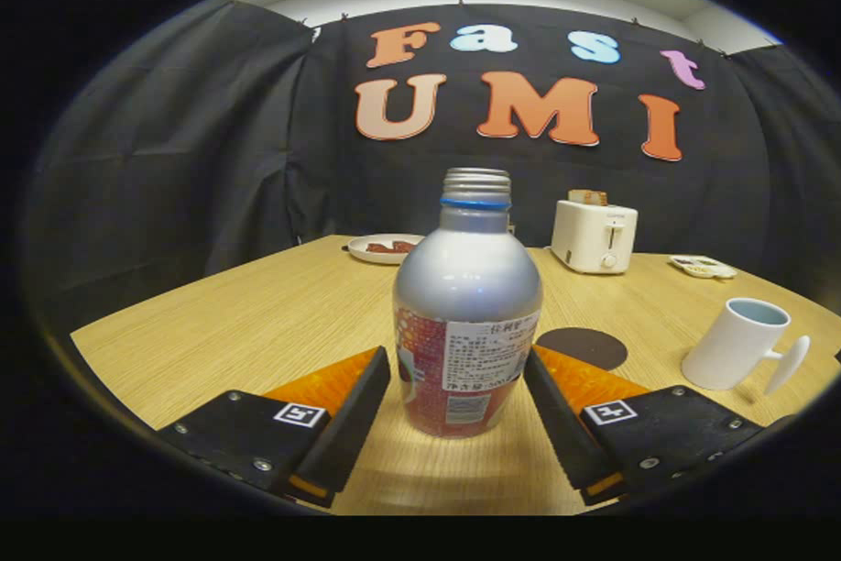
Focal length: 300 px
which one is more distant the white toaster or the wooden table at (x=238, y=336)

the white toaster

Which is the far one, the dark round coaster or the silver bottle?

the dark round coaster

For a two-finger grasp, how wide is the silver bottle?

2.5 inches

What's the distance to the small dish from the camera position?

20.0 inches

